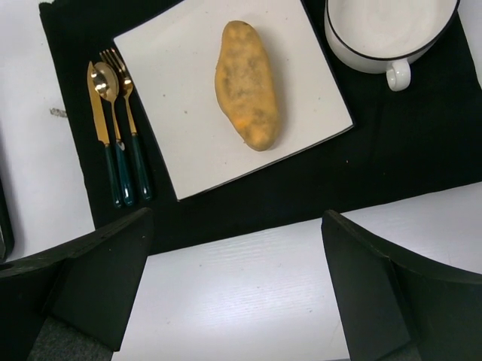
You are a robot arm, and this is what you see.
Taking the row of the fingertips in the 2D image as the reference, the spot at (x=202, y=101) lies above it.
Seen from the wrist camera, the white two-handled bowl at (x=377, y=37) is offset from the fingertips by 13 cm right.
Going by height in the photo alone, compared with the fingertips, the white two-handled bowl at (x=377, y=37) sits higher.
